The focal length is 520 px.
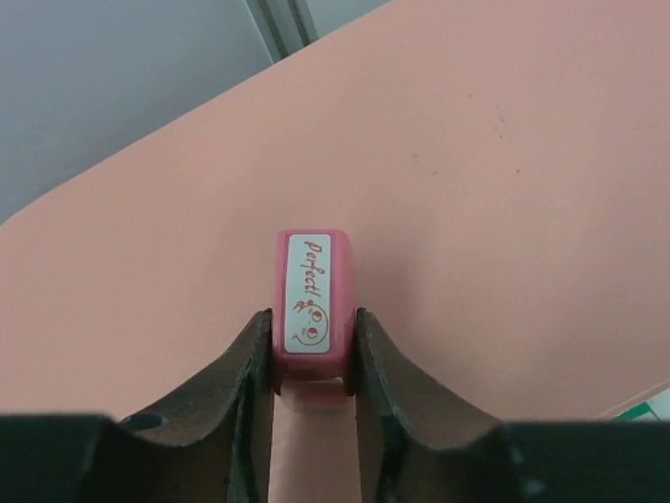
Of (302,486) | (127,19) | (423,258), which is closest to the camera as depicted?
(302,486)

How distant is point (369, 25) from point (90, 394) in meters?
0.183

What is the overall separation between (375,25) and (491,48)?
0.051 metres

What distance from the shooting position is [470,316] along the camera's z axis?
0.160 metres

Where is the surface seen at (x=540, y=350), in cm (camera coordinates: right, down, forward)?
(6.0, 2.9, 15.1)

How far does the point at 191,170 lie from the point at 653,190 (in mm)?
166

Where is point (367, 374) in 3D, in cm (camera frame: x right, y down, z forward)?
(0.7, 2.5, 10.4)

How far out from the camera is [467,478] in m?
0.045

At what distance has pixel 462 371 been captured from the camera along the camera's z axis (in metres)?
0.154

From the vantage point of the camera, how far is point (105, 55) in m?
0.288

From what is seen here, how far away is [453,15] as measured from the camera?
21.3cm

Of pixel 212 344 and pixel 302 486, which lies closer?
pixel 302 486

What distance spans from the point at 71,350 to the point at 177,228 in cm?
6.0

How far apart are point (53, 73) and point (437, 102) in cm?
19.9

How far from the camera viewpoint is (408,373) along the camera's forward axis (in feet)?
0.323

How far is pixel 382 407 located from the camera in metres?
0.084

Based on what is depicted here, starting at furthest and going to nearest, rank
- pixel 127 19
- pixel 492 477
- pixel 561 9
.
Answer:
1. pixel 127 19
2. pixel 561 9
3. pixel 492 477

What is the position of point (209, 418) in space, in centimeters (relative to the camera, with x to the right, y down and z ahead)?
(-1.9, 2.5, 7.7)

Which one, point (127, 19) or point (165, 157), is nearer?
point (165, 157)

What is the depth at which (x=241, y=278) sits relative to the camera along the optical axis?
18.4 cm

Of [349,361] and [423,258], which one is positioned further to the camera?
[423,258]

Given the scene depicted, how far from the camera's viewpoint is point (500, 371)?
152 mm

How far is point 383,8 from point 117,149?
0.186m
